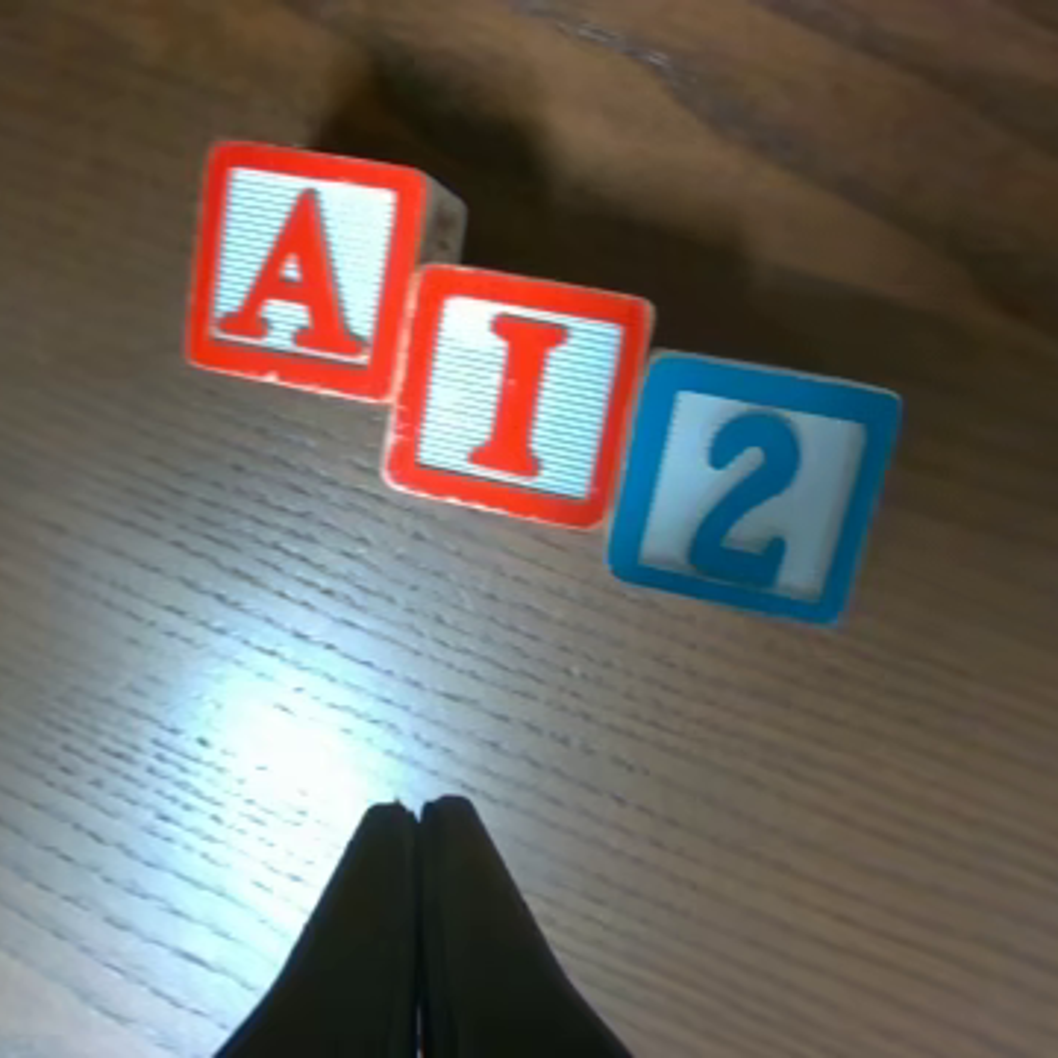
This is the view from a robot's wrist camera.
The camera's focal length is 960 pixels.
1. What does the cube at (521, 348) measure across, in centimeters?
~2.9 centimeters
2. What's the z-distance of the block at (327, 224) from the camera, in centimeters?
~12.2 centimeters
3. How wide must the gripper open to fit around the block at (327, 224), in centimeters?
~2.9 centimeters
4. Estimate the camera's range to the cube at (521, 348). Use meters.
~0.119 meters
